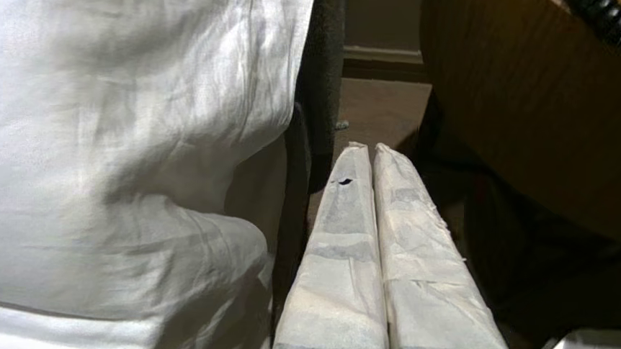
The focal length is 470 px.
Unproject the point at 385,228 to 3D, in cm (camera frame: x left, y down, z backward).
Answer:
(-1.5, 1.1, -9.3)

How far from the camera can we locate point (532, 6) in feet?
0.771

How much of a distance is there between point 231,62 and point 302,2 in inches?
2.84

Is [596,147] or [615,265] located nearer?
[596,147]

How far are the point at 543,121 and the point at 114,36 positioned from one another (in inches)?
9.35

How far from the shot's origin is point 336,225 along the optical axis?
0.306 ft

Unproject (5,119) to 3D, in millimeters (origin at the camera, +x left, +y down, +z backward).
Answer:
(103, -19, -162)

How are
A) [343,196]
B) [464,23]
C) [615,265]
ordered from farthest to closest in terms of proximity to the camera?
[615,265] > [464,23] > [343,196]

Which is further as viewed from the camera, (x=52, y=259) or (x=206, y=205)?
(x=206, y=205)

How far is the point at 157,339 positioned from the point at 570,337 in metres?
0.446

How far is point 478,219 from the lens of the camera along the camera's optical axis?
796 millimetres

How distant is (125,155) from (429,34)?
28.3 cm

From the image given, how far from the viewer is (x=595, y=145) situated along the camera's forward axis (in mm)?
263

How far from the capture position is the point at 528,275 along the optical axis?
74.5cm

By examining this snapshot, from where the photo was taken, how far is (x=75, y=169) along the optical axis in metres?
0.169

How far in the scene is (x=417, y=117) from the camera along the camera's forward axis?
3.107 feet

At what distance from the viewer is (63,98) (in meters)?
0.170

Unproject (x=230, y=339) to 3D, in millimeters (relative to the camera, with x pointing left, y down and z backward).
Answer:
(50, 102, -289)

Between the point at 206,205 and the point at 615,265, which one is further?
the point at 615,265

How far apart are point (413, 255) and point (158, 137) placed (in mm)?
137

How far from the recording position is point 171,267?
0.654 ft

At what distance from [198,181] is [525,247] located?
680mm

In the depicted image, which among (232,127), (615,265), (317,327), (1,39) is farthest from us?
(615,265)
